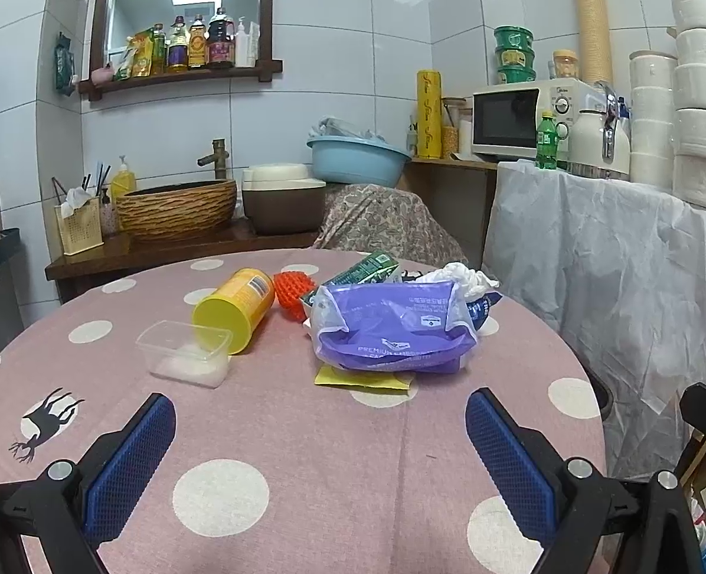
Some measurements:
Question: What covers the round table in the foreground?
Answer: A pink tablecloth

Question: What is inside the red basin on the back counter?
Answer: The basin is blue; it holds crumpled plastic

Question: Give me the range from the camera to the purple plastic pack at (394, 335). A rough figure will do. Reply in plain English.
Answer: Along the camera's viewing axis, the purple plastic pack at (394, 335) is 339 mm out.

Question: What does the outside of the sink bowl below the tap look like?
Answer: It has a brown woven texture, like a wicker basket.

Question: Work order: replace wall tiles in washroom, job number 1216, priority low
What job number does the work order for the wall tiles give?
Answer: Job number 1216

